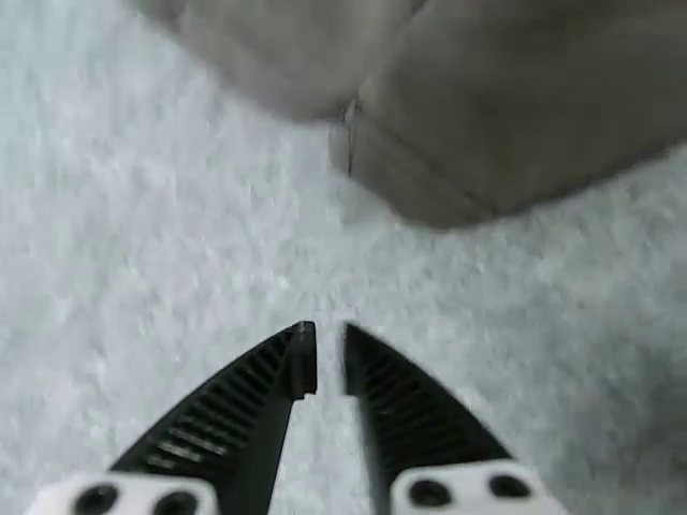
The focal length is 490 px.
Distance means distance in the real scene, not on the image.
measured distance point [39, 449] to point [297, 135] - 18 cm
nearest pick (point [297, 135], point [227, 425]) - point [227, 425]
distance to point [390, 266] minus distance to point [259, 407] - 7 cm
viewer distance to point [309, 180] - 17 cm
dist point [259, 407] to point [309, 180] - 9 cm
